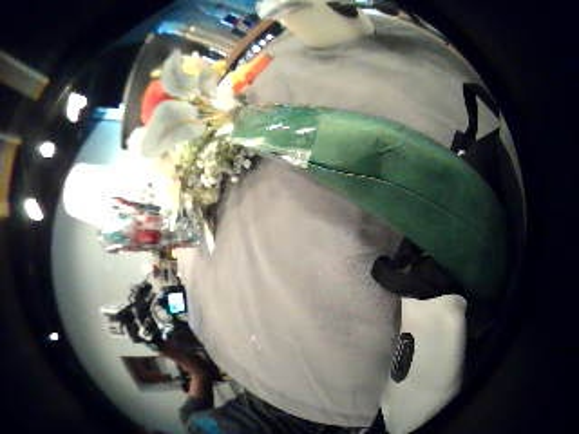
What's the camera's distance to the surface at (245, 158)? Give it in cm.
17.5 cm
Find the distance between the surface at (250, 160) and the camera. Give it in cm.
17.9 cm
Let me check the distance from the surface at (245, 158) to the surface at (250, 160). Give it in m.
0.008 m
